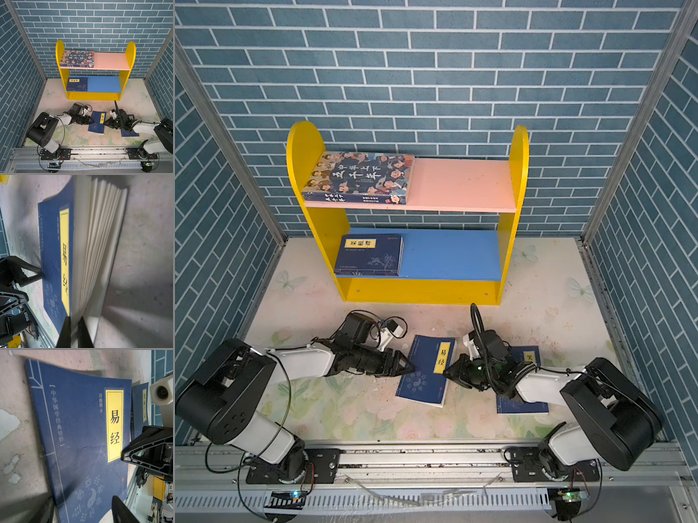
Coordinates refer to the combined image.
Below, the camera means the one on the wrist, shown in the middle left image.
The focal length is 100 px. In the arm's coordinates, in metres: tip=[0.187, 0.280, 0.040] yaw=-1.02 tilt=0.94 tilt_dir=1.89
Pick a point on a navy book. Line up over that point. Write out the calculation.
Navy book: at (52, 249)
Going straight down, the gripper lands at: (86, 312)
Gap right in the image ~ -0.060 m
Gap up in the image ~ 0.057 m
Image right, in the arm's axes = (cos(yaw), sin(yaw)) = (cos(-1.02), sin(-1.02)) = (0.523, -0.852)
Image up, in the arm's axes = (-sin(yaw), cos(yaw)) = (0.852, 0.523)
Move = gap right * image right + gap up * image up = -0.060 * (0.523, -0.852) + 0.057 * (0.852, 0.523) = (0.017, 0.081) m
Target = tip + move = (0.187, 0.280) + (0.017, 0.081) = (0.204, 0.361) m
Distance to move = sqrt(0.017**2 + 0.081**2) = 0.083 m
Lined up already (within 0.02 m)? 0.083 >= 0.02, so no
